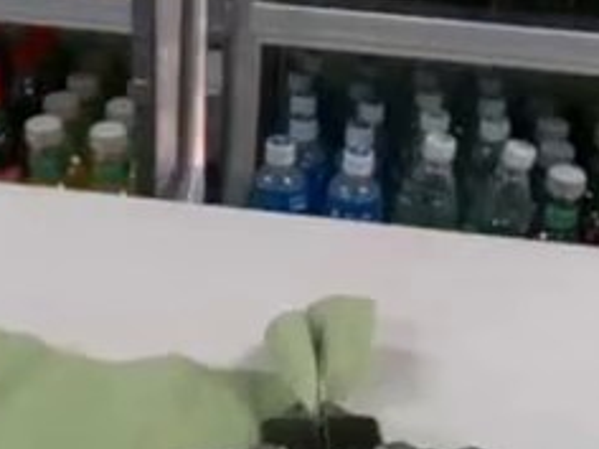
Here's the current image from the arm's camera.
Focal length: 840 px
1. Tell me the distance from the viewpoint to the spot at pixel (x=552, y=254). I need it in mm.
about 305 mm
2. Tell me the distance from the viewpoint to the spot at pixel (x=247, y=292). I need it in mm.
about 271 mm
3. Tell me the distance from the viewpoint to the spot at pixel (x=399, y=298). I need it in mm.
about 276 mm
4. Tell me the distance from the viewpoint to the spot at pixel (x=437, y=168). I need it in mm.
about 865 mm
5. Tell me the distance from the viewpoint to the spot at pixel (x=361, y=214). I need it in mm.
about 890 mm
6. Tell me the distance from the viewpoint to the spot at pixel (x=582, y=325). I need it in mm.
about 270 mm
